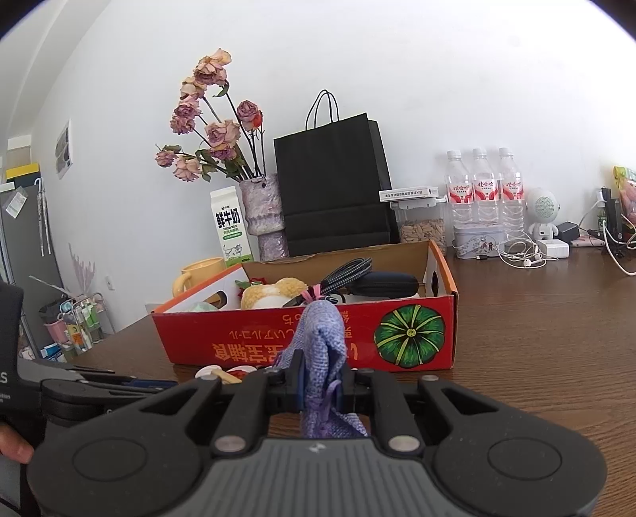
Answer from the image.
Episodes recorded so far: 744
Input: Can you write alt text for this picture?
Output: A black gripper holds a purple cloth in front of a red box of odds and ends on a dark wooden table.
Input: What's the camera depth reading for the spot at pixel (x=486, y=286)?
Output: 38.9 cm
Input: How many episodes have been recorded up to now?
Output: 744 episodes
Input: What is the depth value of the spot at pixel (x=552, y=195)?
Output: 47.5 cm
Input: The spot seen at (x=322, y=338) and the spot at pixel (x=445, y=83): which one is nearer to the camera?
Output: The spot seen at (x=322, y=338)
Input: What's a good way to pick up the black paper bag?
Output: Lift it gently by the two looped handles at the top, keeping it clear of the flowers next to it.
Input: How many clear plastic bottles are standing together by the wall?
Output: Three bottles
